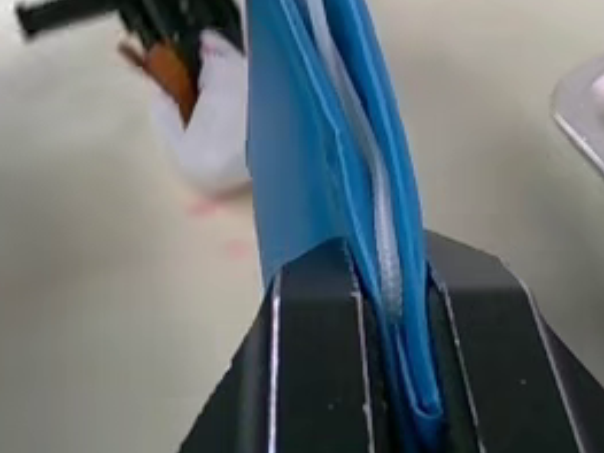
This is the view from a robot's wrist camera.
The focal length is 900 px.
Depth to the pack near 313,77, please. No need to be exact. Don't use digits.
Ten centimetres.

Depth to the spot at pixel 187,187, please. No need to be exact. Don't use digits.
Thirty-two centimetres.

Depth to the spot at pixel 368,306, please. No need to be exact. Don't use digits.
Seven centimetres.

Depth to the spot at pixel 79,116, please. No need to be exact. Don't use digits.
Thirty-nine centimetres.

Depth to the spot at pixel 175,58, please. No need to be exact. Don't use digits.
Thirty-two centimetres.

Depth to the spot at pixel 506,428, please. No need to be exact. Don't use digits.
Six centimetres.

